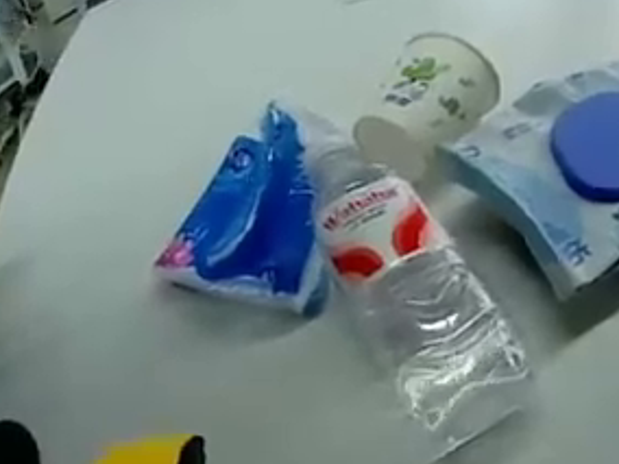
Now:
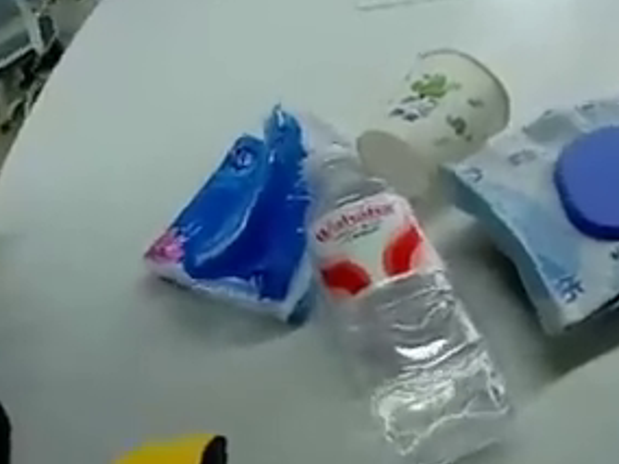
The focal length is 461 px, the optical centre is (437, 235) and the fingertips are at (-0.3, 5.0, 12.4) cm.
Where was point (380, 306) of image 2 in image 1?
[392, 287]
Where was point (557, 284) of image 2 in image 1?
[564, 249]
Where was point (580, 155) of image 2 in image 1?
[573, 124]
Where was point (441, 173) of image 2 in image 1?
[439, 153]
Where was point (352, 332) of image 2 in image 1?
[368, 316]
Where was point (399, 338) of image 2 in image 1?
[418, 314]
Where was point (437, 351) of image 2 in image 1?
[454, 324]
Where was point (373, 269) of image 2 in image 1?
[384, 250]
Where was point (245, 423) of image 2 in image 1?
[263, 417]
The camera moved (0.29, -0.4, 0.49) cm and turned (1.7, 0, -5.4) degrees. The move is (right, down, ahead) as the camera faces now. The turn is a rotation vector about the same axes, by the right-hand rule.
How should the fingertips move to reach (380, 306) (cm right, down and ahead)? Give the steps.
Same point in image 1: (392, 287)
Lens distortion: too large to triangulate
Depth by eye ≈ 17.7 cm
Right of the camera = (x - centre x) × depth / focal length = (380 - 437) × 17.7 / 461 = -2.2 cm
Down from the camera = (y - centre y) × depth / focal length = (306 - 235) × 17.7 / 461 = 2.7 cm
Offset = (right, down, depth) - fingertips = (-2.2, 2.7, 17.7) - (-0.3, 5.0, 12.4) = (-1.9, -2.3, 5.3) cm
Is that point where the fingertips would close? no
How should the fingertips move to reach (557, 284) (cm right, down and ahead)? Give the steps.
Same point in image 1: (564, 249)
Lens distortion: small
Corrected for the turn = (564, 249) rotated by (-1.7, 0, 5.4) degrees = (562, 275)
Shift in y = 275 - 284 = -9 px, too small to triangulate
Depth by eye ≈ 20.9 cm
Right of the camera ≈ 5.6 cm
Down from the camera ≈ 2.3 cm
Offset = (right, down, depth) - fingertips = (5.6, 2.3, 20.9) - (-0.3, 5.0, 12.4) = (5.9, -2.7, 8.5) cm
Is that point where the fingertips would close? no
